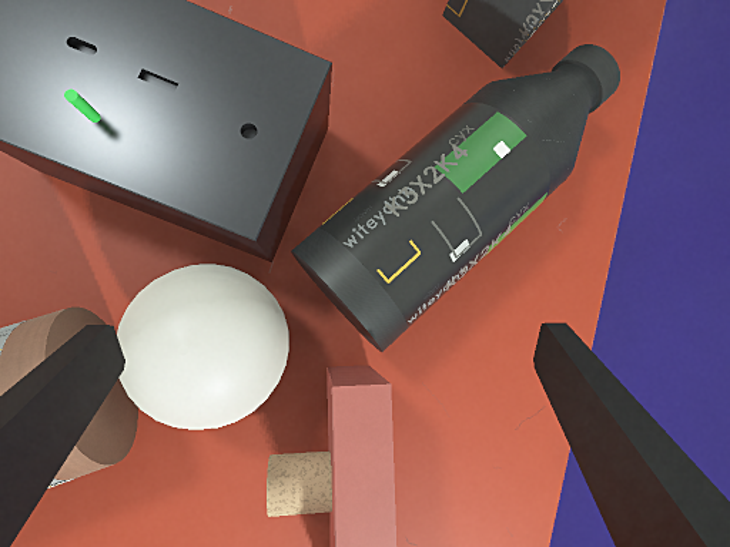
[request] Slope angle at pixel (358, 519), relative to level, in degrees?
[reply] 0 degrees
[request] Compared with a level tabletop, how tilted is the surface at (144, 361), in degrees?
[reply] 24 degrees
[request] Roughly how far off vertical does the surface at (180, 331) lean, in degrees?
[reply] 80 degrees
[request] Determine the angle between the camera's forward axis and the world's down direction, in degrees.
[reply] 9 degrees
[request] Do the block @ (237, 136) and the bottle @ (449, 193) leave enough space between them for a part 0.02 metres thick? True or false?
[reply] false
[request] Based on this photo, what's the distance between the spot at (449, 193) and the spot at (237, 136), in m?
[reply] 0.08 metres
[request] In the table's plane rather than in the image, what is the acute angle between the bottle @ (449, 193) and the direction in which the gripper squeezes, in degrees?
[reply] 42 degrees
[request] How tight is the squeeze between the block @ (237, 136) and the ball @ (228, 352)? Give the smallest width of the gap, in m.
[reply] 0.01 metres
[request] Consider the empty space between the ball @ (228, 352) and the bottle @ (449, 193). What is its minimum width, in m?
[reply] 0.02 metres
